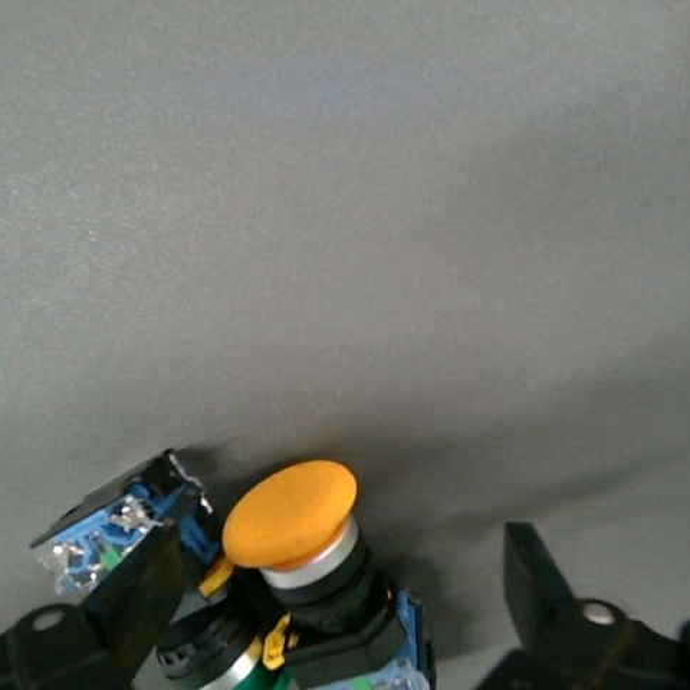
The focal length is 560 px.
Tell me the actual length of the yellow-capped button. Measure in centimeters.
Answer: 4.0 cm
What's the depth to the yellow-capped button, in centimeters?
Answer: 14.8 cm
